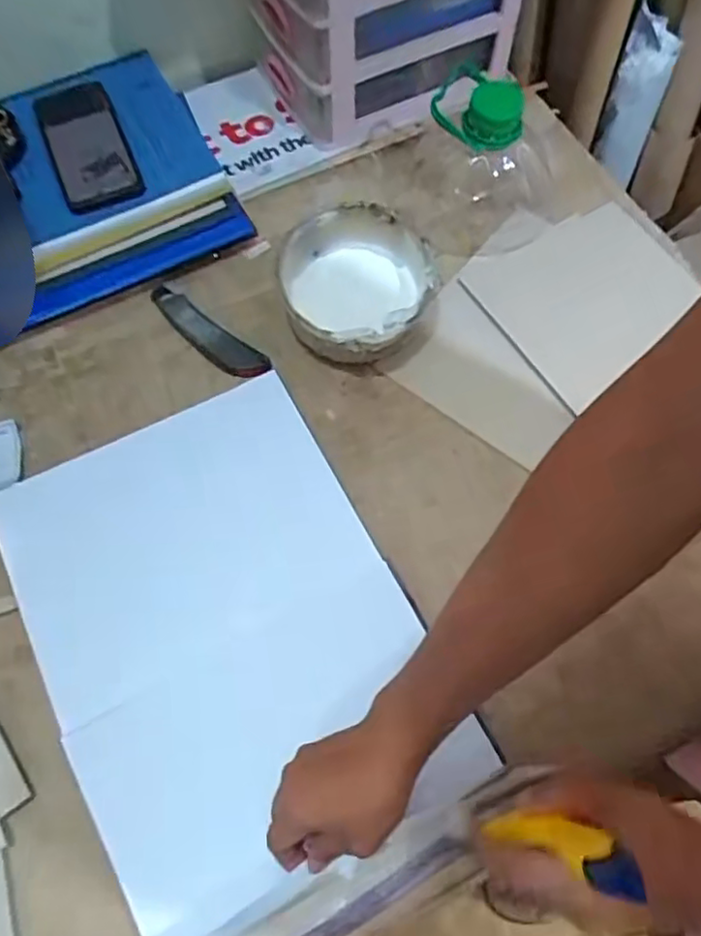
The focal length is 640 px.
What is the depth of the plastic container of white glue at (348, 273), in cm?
61.3
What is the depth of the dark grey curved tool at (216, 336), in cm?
63.0
